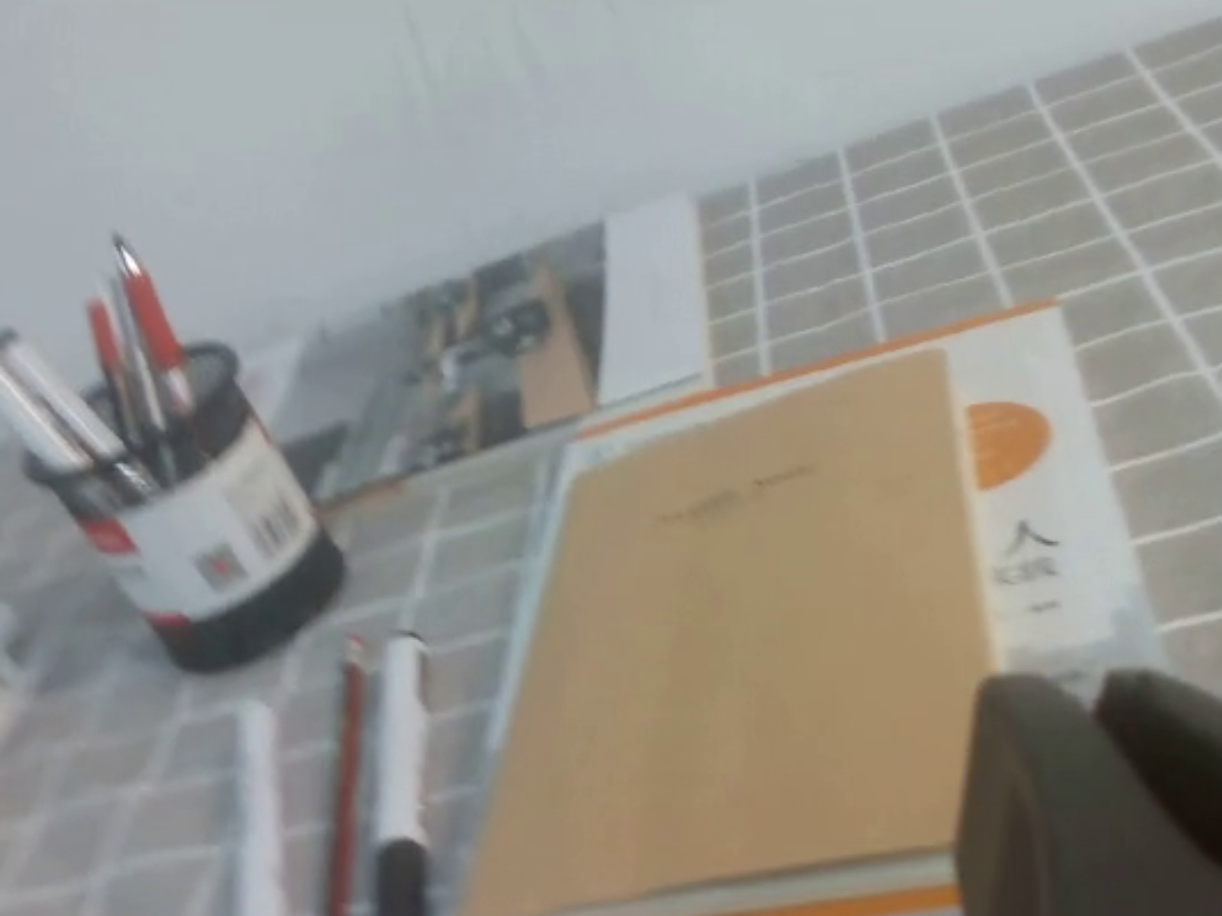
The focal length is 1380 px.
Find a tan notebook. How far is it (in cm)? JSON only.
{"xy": [745, 631], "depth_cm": 38.6}
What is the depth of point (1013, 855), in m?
0.102
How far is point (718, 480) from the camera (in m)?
0.457
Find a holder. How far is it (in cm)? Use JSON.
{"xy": [222, 542], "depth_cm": 52.3}
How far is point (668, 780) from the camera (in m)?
0.353
